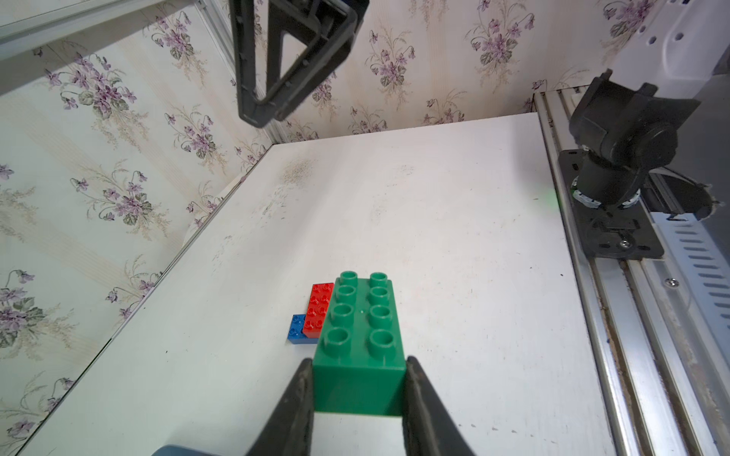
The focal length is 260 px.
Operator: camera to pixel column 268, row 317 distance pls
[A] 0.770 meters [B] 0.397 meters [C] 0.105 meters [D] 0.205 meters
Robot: B
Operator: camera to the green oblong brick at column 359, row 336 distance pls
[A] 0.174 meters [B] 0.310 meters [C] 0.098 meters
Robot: C
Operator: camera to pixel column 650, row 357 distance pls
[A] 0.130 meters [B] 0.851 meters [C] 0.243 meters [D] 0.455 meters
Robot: C
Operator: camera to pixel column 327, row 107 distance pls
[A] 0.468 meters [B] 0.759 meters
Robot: B
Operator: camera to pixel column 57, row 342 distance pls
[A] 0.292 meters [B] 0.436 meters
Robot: B
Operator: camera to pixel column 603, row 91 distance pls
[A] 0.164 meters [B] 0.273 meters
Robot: B
